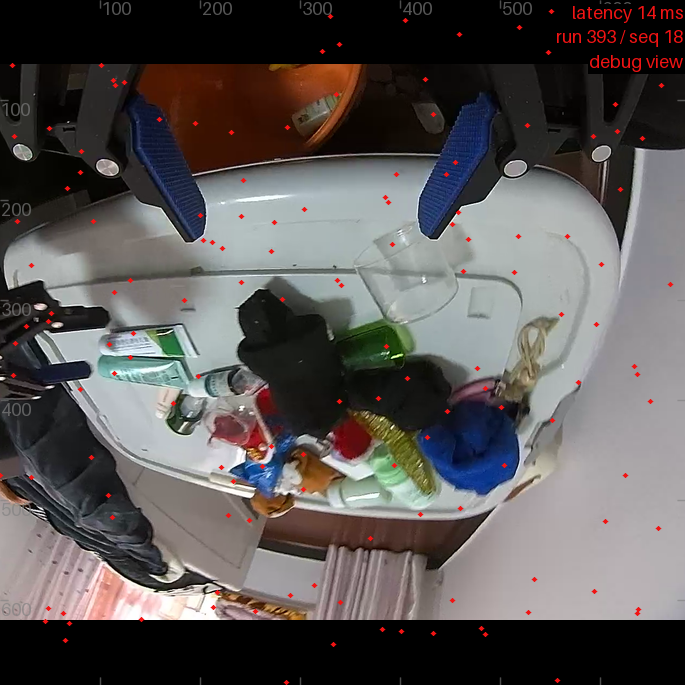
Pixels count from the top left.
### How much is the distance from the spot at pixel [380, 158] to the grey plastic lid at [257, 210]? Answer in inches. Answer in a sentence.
The distance from the spot at pixel [380, 158] to the grey plastic lid at [257, 210] is 3.1 in.

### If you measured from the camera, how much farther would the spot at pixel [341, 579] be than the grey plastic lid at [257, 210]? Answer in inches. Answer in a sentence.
The distance from the camera to the spot at pixel [341, 579] exceeds that to the grey plastic lid at [257, 210] by 50.7 in.

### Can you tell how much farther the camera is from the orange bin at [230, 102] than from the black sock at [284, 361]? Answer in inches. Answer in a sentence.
The depth gap between the black sock at [284, 361] and the farther orange bin at [230, 102] is 6.7 in.

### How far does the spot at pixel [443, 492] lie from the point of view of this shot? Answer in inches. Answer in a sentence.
Looking through the camera, the spot at pixel [443, 492] is about 14.8 in away.

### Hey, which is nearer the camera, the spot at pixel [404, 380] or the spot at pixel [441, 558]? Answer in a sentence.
In the depth comparison of the spot at pixel [404, 380] and the spot at pixel [441, 558], the closer one is the spot at pixel [404, 380].

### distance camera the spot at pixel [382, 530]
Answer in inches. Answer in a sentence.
The distance between the lens and the spot at pixel [382, 530] is 56.1 in.

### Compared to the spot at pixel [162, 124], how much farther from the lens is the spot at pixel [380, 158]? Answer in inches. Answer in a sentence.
From the viewpoint, the spot at pixel [380, 158] is farther than the spot at pixel [162, 124] by approximately 4.0 in.

